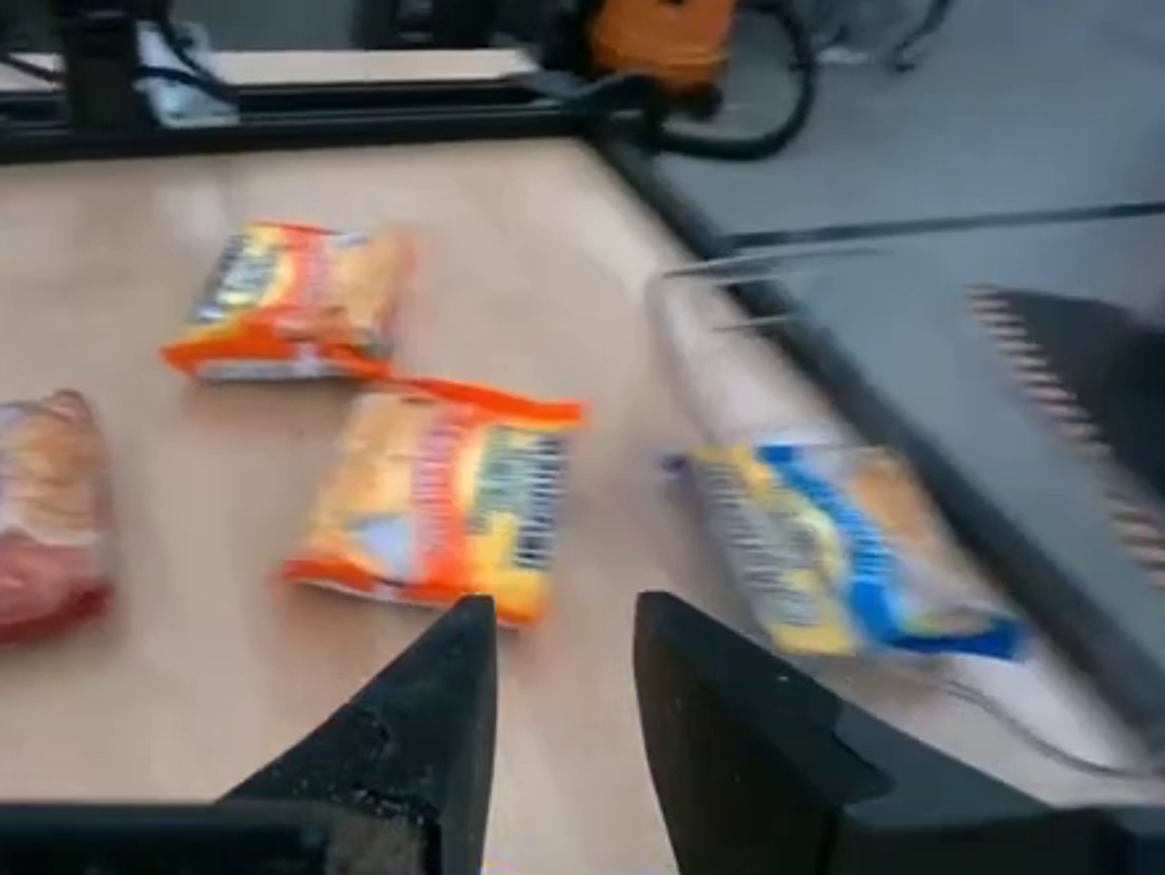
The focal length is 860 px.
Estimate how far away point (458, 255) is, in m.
0.556
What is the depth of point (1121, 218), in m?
2.741
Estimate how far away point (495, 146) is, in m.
0.674
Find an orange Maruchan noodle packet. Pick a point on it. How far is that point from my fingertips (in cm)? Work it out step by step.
Where the fingertips would meet: at (563, 625), depth ≈ 10.9 cm
Orange Maruchan noodle packet: at (431, 532), depth ≈ 35.4 cm
Forward = object depth − fingertip depth = 35.4 − 10.9 = 24.5 cm
Right of the fingertips ≈ -3.1 cm
Down from the fingertips ≈ 0.3 cm
Distance = √(forward² + right² + down²) = √(24.5² + (-3.1)² + 0.3²) = 24.7 cm
